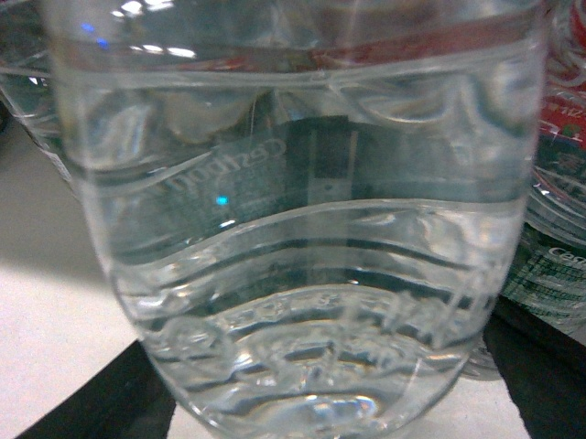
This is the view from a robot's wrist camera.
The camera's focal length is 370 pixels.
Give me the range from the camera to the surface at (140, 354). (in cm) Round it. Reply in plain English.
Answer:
The surface at (140, 354) has a depth from the camera of 8 centimetres.
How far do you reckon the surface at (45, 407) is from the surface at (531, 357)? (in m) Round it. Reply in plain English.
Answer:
The distance from the surface at (45, 407) to the surface at (531, 357) is 0.22 metres.
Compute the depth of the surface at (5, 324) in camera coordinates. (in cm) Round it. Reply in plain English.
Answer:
Looking through the camera, the surface at (5, 324) is about 21 centimetres away.
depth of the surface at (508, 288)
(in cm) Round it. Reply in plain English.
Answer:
Seen from the camera, the surface at (508, 288) lies at a depth of 10 centimetres.
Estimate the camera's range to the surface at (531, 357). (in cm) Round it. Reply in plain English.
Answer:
The surface at (531, 357) sits 8 centimetres from the camera.
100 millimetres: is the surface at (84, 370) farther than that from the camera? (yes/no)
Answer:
Yes
